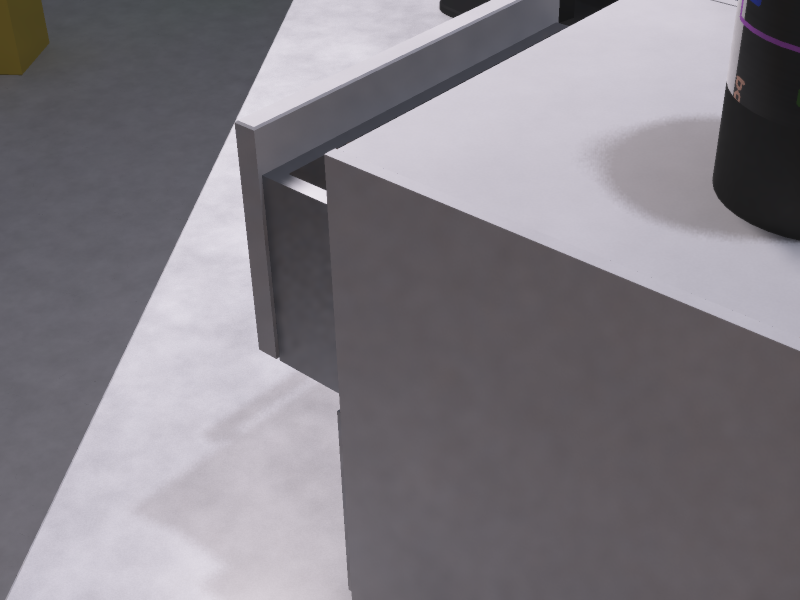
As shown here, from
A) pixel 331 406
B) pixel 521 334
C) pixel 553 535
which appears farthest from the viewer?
pixel 331 406

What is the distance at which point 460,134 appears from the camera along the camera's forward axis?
482 millimetres

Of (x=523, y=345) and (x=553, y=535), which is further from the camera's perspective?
(x=553, y=535)

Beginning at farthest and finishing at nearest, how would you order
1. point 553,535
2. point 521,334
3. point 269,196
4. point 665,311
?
point 269,196, point 553,535, point 521,334, point 665,311

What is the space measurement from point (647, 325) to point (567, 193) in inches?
2.67

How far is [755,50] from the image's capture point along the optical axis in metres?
0.40

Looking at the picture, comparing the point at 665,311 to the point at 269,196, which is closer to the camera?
the point at 665,311

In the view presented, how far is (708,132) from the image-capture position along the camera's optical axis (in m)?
0.48

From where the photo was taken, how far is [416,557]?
0.56 m

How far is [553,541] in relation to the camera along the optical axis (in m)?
0.48

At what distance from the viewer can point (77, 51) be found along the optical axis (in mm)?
3358

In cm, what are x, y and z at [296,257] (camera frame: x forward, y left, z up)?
(53.2, 4.5, 1.9)

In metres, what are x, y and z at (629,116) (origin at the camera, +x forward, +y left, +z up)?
(0.492, -0.093, 0.074)

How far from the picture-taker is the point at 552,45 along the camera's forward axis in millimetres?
552

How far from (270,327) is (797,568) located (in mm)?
265

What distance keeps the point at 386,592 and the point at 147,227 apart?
2082 millimetres

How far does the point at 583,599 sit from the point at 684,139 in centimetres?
18.7

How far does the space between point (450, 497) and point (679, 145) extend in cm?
17.4

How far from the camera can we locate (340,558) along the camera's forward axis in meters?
0.66

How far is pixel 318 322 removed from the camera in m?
0.54

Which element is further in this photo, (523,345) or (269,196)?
(269,196)

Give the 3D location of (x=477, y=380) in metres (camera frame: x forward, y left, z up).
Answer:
(0.469, -0.030, -0.031)

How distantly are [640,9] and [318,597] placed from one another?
13.38 inches
